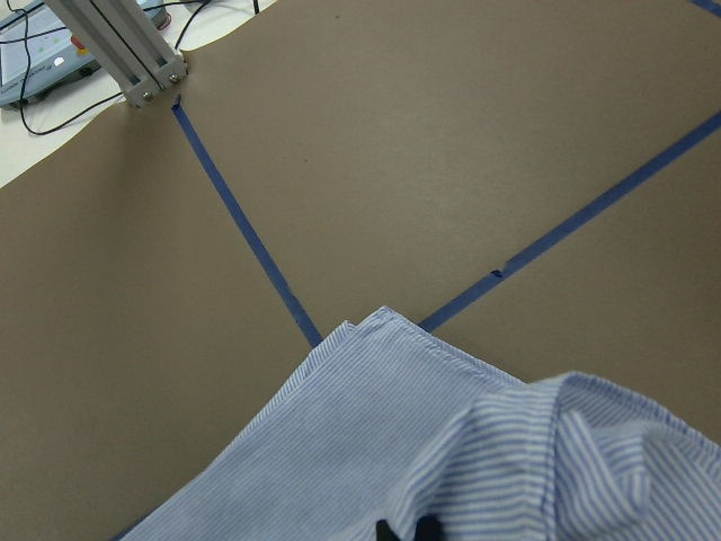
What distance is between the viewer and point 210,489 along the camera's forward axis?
1.079 feet

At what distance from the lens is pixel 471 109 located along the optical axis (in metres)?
0.417

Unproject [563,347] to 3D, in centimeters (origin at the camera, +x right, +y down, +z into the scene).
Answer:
(12.2, 4.8, 31.6)

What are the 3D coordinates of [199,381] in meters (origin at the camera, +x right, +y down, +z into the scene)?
(-0.117, 0.082, 0.377)

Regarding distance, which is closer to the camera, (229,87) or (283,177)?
(283,177)

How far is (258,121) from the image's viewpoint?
48.1 centimetres

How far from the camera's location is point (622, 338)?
1.011 ft

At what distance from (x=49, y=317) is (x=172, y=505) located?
0.216 m

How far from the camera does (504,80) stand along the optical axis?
422mm

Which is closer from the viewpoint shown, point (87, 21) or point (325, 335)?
point (325, 335)

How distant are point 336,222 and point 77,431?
24.9cm

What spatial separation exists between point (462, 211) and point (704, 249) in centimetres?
15.2

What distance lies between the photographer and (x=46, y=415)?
1.312ft

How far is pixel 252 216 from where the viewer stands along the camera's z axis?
0.432 meters

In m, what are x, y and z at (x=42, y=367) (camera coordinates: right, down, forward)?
(-0.259, 0.080, 0.421)

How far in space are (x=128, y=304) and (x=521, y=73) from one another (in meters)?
0.370

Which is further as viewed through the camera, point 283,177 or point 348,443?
point 283,177

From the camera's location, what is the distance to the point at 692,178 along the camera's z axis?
13.42 inches

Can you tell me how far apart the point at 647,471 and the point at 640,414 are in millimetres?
26

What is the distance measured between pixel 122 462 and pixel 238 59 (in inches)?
15.29

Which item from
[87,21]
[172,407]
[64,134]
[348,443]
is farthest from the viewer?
[64,134]

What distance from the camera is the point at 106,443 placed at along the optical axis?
37.6 centimetres

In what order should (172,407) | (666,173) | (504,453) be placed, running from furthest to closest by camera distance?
1. (172,407)
2. (666,173)
3. (504,453)
